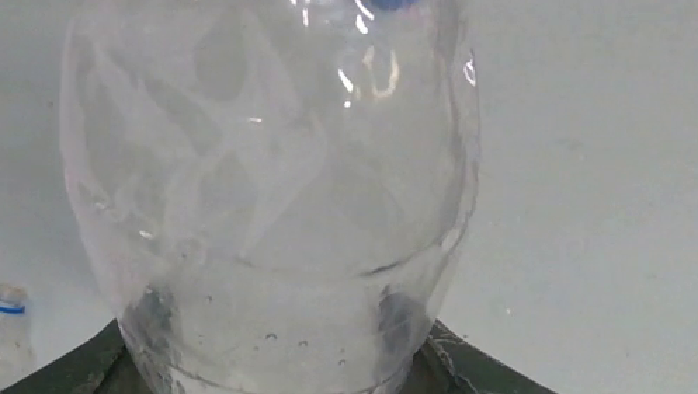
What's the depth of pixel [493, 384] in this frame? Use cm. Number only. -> 9
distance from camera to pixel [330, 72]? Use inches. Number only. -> 14
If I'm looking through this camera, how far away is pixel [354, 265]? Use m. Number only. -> 0.36
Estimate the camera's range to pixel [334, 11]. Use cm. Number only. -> 36
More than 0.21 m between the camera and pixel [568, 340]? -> yes
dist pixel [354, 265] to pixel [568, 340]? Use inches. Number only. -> 5
